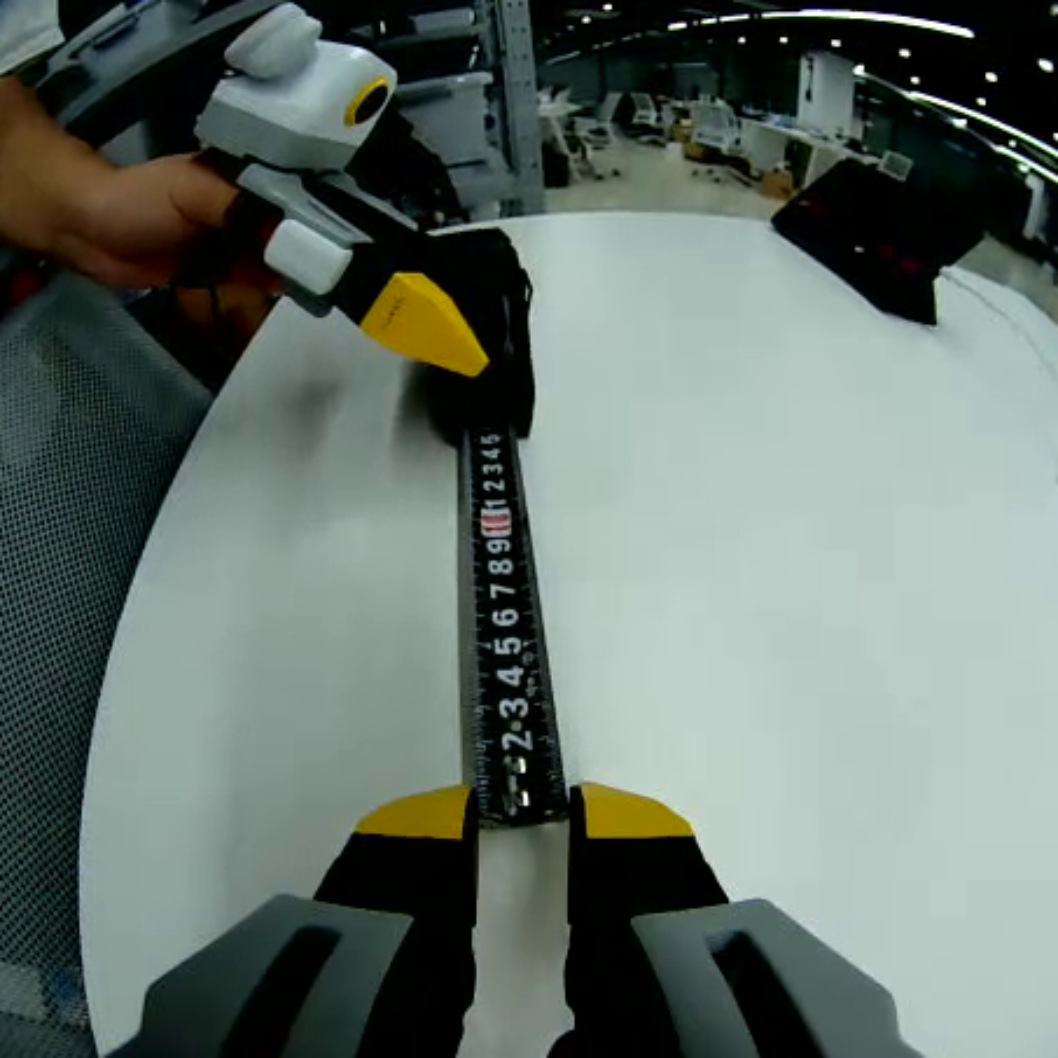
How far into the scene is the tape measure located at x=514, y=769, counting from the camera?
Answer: roughly 11.3cm
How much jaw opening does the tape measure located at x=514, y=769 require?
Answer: roughly 2.5cm
